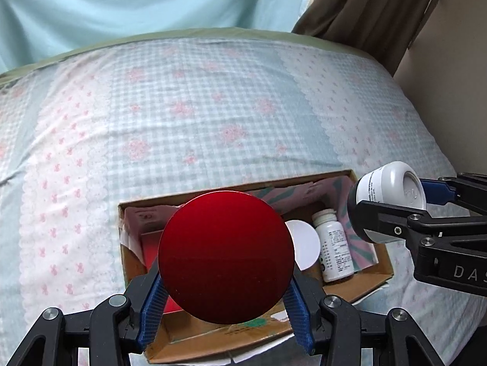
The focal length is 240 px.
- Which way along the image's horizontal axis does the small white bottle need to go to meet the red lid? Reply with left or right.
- left
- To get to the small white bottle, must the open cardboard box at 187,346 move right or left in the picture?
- right
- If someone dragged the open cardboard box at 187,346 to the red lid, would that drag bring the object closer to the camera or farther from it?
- closer
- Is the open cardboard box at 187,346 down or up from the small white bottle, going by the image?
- down
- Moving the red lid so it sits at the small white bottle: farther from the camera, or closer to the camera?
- farther
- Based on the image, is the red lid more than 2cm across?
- yep
